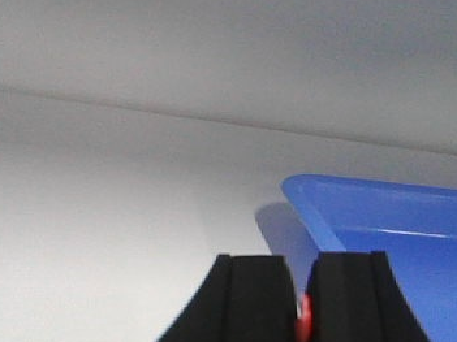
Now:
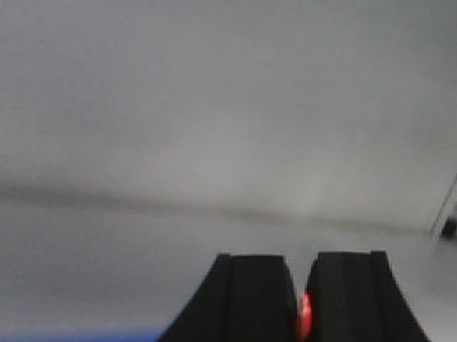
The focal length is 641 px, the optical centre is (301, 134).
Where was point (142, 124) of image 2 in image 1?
[420, 87]
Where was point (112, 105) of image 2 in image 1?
[399, 74]
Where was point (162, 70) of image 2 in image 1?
[433, 45]
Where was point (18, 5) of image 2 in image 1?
[340, 7]
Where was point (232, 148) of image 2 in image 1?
out of view
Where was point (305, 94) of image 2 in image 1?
out of view
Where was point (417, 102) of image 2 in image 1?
out of view
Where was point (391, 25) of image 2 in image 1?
out of view
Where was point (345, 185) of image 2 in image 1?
out of view
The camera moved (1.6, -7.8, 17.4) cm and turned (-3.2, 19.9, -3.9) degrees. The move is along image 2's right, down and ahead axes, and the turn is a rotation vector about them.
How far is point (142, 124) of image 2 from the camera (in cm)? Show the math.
Same point in image 1: (420, 87)
Lens distortion: small
With the camera's turn undone = (420, 87) rotated by (3.2, -19.9, 3.9) degrees = (199, 51)
Parallax in y = 51 − 124 = -73 px
Pixels from centre = 51 − 134 = -83 px
Depth = (focal length × move down − pixels from centre × move ahead) / parallax = (641 × (-7.8) − (-83) × 17.4) / (-73) = (-4999.8 − (-1444.2)) / (-73) = -3555.6 / (-73) = 48.7 cm
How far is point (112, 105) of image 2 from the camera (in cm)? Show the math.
Same point in image 1: (399, 74)
Lens distortion: small
With the camera's turn undone = (399, 74) rotated by (3.2, -19.9, 3.9) degrees = (179, 36)
Parallax in y = 36 − 105 = -69 px
Pixels from centre = 36 − 134 = -98 px
Depth = (focal length × move down − pixels from centre × move ahead) / parallax = (641 × (-7.8) − (-98) × 17.4) / (-69) = (-4999.8 − (-1705.2)) / (-69) = -3294.6 / (-69) = 47.7 cm
